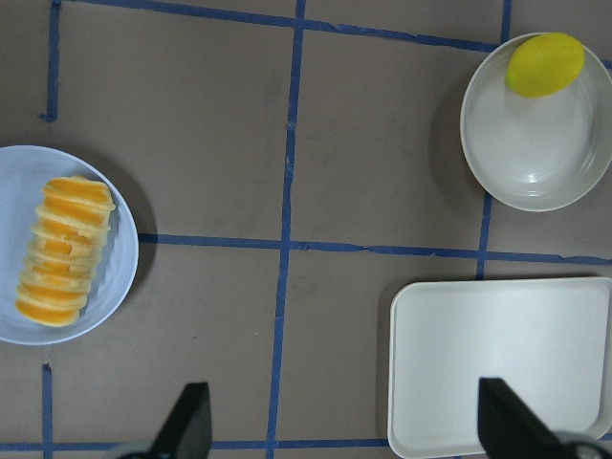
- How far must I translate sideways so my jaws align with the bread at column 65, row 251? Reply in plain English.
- Roughly 244 mm left.
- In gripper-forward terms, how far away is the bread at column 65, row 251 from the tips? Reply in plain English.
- The bread at column 65, row 251 is 265 mm ahead.
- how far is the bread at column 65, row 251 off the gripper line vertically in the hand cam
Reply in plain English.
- Target offset 8 mm up.
